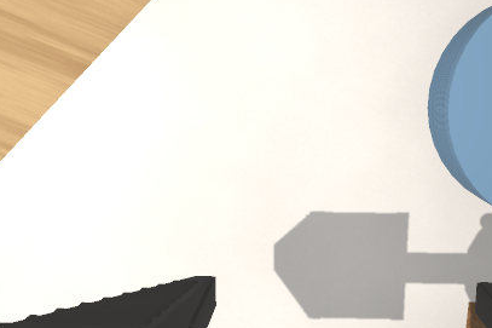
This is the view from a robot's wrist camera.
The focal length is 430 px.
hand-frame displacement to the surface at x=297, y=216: 1.3 centimetres left, 1.3 centimetres up and 2.7 centimetres forward
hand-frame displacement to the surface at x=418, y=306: 2.7 centimetres right, 1.8 centimetres down and 2.7 centimetres forward
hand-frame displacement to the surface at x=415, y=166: 2.5 centimetres right, 2.9 centimetres up and 2.8 centimetres forward
